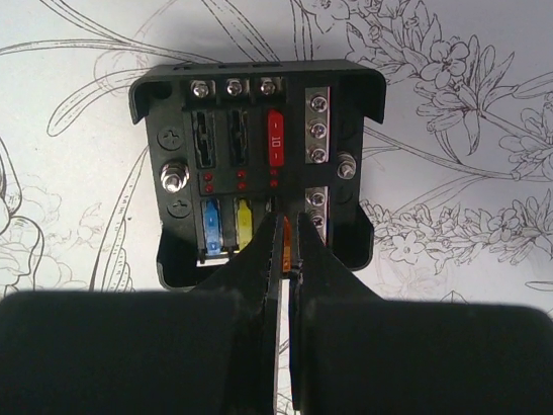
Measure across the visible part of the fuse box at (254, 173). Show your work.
Actual size ≈ 8.4 cm
Opposite edges: (154, 177), (360, 169)
Size in pixels = √((360 - 154)² + (177 - 169)²) = 206 px
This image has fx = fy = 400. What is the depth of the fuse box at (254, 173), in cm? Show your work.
Depth = focal length × actual size / size in pixels = 400 × 8.4 / 206 = 16.3 cm
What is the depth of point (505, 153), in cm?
20.2
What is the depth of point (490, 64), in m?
0.182
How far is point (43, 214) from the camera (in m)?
0.172
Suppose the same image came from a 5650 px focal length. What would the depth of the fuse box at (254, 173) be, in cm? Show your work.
Depth = focal length × actual size / size in pixels = 5650 × 8.4 / 206 = 230.4 cm
